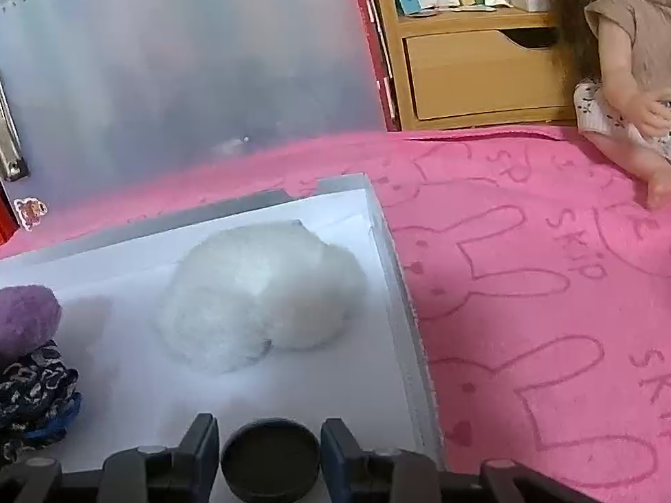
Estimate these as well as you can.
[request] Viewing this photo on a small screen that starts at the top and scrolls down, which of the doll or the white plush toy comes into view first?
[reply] The doll.
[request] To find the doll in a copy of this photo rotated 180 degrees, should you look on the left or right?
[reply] Left.
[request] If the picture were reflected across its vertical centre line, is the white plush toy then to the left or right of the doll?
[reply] Right.
